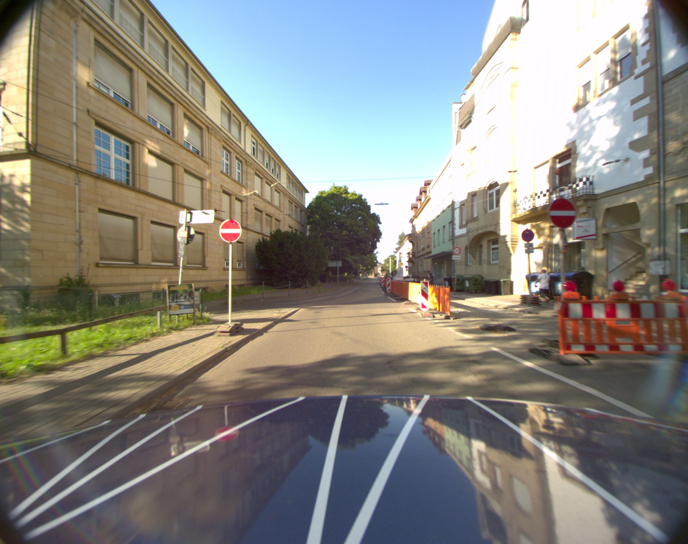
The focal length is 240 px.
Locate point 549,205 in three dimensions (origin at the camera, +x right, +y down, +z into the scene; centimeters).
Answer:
(1143, -385, 1353)

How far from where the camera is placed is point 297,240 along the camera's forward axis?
24067mm

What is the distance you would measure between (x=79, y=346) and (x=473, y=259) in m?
22.1

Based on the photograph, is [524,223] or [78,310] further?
[524,223]

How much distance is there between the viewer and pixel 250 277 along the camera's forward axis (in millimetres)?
24248

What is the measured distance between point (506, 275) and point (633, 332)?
45.5ft

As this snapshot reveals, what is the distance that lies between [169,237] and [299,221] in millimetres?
25467

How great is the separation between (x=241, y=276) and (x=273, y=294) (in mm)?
5154

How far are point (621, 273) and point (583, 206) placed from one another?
11.5 ft

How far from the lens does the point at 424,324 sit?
8612mm

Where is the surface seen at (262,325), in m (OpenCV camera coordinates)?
(-2.76, 1.68, 8.08)

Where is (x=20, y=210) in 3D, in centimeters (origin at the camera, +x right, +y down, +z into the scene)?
(-1204, -238, 894)

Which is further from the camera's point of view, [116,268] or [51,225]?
[116,268]

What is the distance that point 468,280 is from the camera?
21.2 metres

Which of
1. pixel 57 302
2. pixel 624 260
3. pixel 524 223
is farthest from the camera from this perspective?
pixel 524 223

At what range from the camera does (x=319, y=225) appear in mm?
38291

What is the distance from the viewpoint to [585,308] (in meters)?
11.3

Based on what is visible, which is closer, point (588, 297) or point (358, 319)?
point (358, 319)

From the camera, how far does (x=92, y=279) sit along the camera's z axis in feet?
35.5

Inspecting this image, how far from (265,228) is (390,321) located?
22.5 meters

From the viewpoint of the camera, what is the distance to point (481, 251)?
19.6m

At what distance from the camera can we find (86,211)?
1061cm

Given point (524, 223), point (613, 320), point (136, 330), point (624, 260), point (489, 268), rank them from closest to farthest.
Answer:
point (613, 320), point (136, 330), point (624, 260), point (524, 223), point (489, 268)
